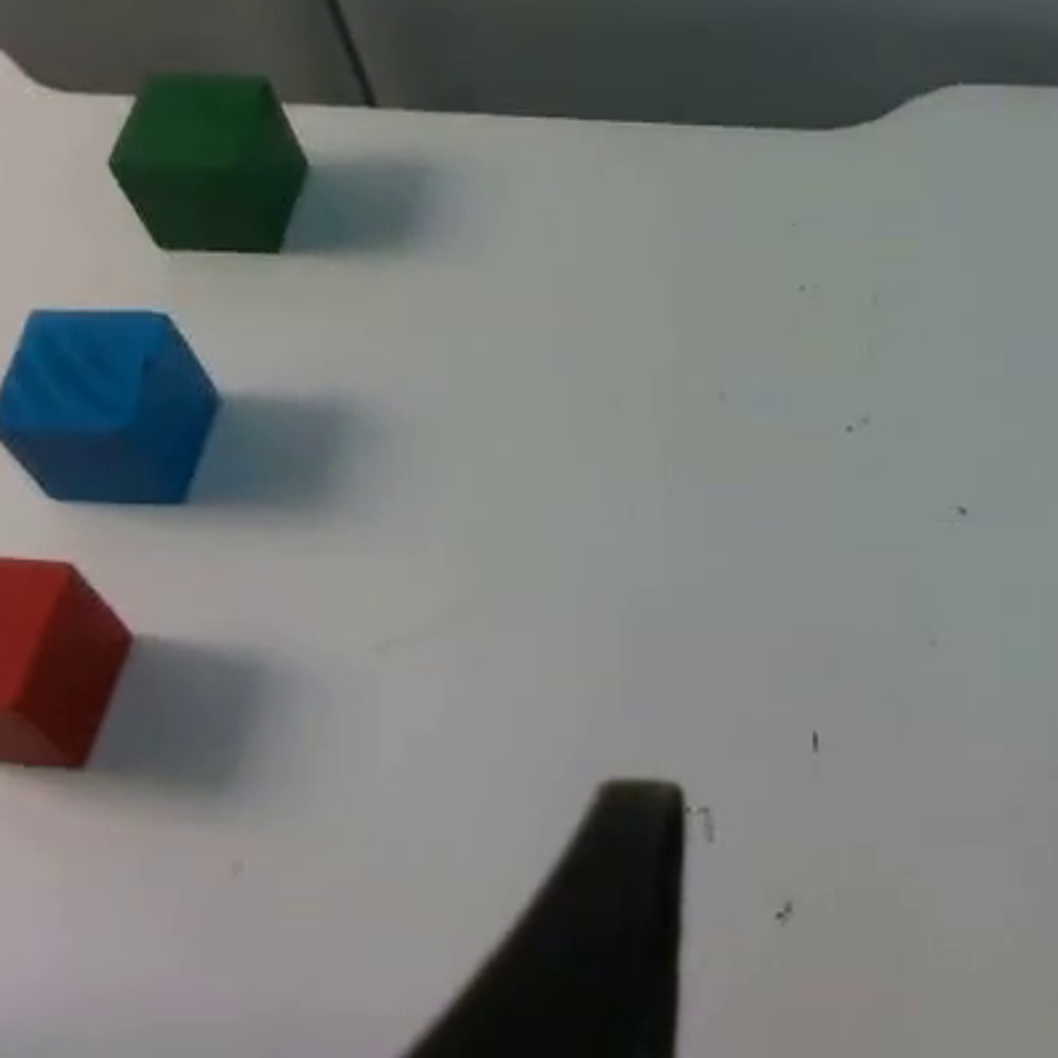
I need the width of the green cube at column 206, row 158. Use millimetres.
Close to 75mm.

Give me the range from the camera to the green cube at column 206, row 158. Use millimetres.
Estimated at 607mm.

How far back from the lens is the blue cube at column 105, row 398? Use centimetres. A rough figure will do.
55cm or so.

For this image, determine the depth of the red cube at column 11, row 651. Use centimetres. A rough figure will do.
Estimated at 50cm.

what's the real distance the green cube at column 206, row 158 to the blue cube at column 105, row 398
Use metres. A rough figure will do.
~0.11m

